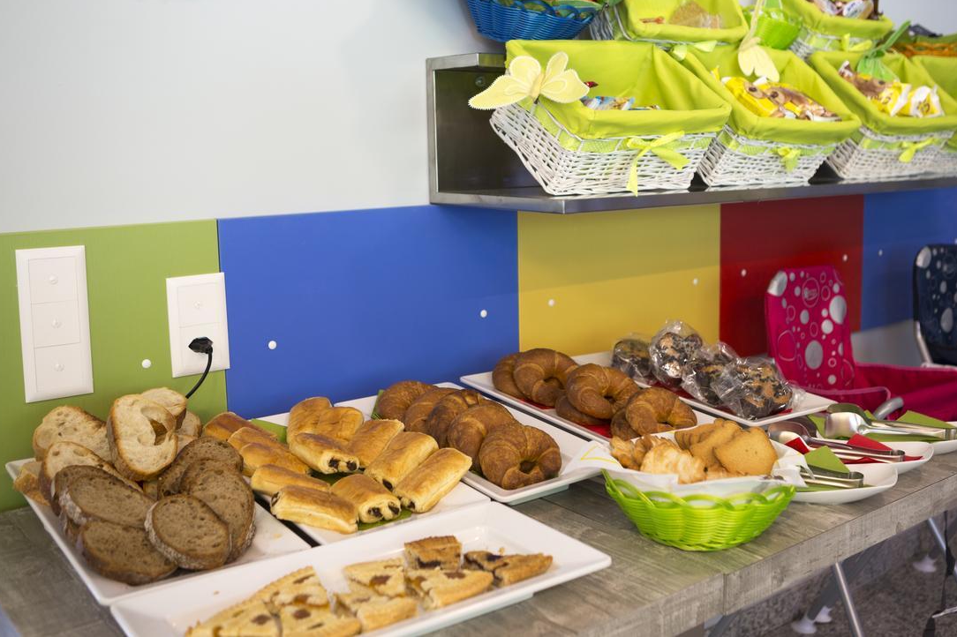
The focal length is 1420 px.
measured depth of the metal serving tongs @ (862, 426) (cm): 205
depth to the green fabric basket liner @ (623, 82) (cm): 225
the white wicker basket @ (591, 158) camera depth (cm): 199
